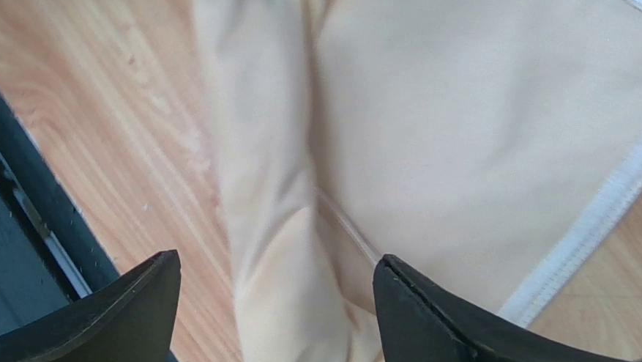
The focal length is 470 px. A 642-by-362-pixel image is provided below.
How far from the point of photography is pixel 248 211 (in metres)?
0.23

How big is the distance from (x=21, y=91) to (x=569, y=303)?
30.9cm

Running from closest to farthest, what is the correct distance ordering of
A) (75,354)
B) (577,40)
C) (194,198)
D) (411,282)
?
(75,354) < (411,282) < (577,40) < (194,198)

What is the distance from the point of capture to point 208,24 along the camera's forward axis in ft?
0.78

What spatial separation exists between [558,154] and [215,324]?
188mm

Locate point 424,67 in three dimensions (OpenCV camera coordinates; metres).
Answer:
(0.046, -0.051, 0.223)

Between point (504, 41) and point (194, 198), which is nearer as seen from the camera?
point (504, 41)

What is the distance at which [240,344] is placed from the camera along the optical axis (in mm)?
227

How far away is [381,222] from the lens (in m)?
0.23

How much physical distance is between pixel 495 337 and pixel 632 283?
0.17 metres

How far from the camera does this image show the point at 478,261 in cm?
22.5

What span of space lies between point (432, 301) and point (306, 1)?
17.2 cm

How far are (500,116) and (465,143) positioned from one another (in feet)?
0.06

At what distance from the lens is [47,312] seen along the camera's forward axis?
0.881ft

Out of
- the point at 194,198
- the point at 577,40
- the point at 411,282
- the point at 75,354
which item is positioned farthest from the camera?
the point at 194,198

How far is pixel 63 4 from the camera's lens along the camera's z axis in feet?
0.83

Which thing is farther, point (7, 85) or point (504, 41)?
point (7, 85)

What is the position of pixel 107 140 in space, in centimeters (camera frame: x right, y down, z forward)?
(-12.0, -2.3, 25.5)

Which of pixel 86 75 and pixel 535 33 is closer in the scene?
pixel 535 33

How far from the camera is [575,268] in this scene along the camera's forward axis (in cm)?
21.8

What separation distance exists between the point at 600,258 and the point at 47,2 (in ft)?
1.01

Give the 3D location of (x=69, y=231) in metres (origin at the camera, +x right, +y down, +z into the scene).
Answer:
(-0.157, 0.032, 0.279)

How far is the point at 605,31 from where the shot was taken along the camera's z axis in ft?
0.69
